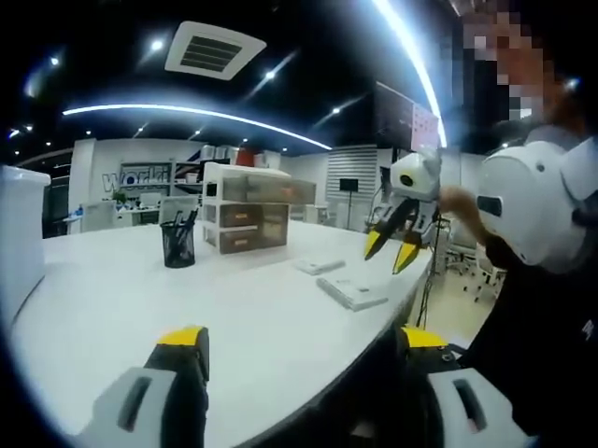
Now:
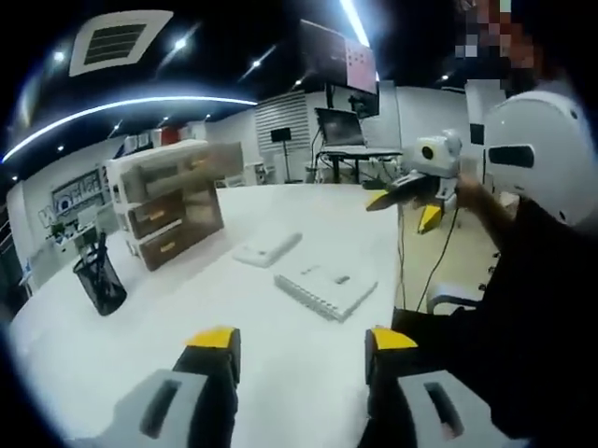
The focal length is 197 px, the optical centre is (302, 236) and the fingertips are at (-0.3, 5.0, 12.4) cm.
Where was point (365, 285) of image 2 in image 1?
[378, 296]
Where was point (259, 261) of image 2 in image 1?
[309, 270]
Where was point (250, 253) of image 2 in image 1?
[304, 264]
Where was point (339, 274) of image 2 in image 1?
[362, 287]
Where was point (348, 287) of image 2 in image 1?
[366, 294]
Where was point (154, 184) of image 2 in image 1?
[251, 193]
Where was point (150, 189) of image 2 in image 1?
[248, 195]
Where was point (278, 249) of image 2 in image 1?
[325, 266]
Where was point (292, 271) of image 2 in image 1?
[332, 279]
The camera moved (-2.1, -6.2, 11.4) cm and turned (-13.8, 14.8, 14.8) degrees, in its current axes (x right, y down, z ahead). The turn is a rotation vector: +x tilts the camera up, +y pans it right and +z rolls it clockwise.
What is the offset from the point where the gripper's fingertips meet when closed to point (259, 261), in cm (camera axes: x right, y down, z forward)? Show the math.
Match in image 1: (309, 270)
Lens distortion: small
Corrected for the turn = (309, 270) rotated by (13.8, -14.8, -14.8) degrees = (260, 226)
Disparity in y = 226 - 261 = -35 px
Pixels from centre = 226 - 236 = -10 px
Depth = (focal length * move down - pixels from centre * move ahead) / disparity = (197 * (-6.2) - (-10) * 11.4) / (-35) = (-1221.4 - (-114)) / (-35) = -1107.4 / (-35) = 31.6 cm
Right of the camera ≈ -7.1 cm
Down from the camera ≈ 4.1 cm
From the fingertips = (right, down, depth) - fingertips = (-7.1, 4.1, 31.6) - (-0.3, 5.0, 12.4) = (-6.8, -0.9, 19.2) cm
Would closing now pinch that exact spot? no
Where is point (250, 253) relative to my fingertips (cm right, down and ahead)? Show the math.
Match in image 1: (304, 264)
Lens distortion: small
Corrected for the turn = (304, 264) rotated by (13.8, -14.8, -14.8) degrees = (254, 222)
Disparity in y = 222 - 253 = -31 px
Pixels from centre = 222 - 236 = -14 px
Depth = (focal length * move down - pixels from centre * move ahead) / disparity = (197 * (-6.2) - (-14) * 11.4) / (-31) = (-1221.4 - (-159.6)) / (-31) = -1061.8 / (-31) = 34.3 cm
Right of the camera ≈ -9.2 cm
Down from the camera ≈ 3.0 cm
From the fingertips = (right, down, depth) - fingertips = (-9.2, 3.0, 34.3) - (-0.3, 5.0, 12.4) = (-8.9, -2.0, 21.9) cm
Would closing now pinch that exact spot? no
